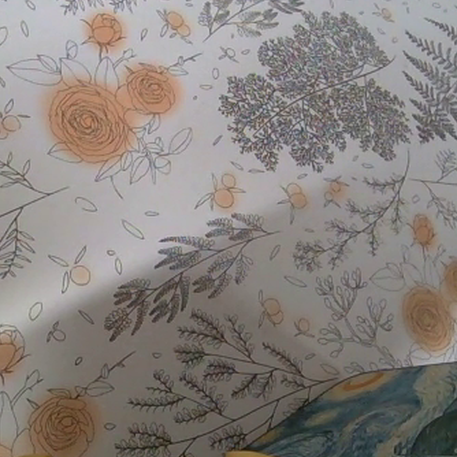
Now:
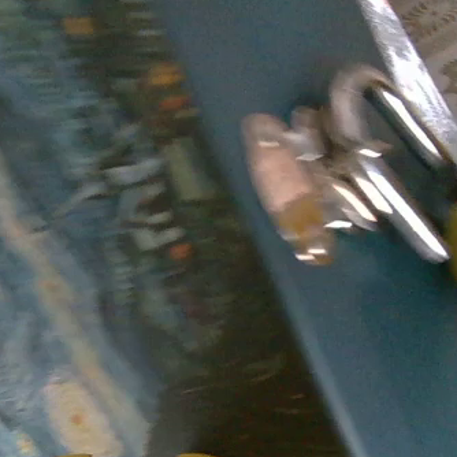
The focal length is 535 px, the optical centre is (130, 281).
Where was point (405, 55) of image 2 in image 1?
out of view
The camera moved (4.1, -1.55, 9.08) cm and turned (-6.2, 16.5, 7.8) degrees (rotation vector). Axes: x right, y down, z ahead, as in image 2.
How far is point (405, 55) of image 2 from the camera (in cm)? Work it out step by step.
Match in image 1: out of view, so can't triangulate
Depth ≈ 44.2 cm
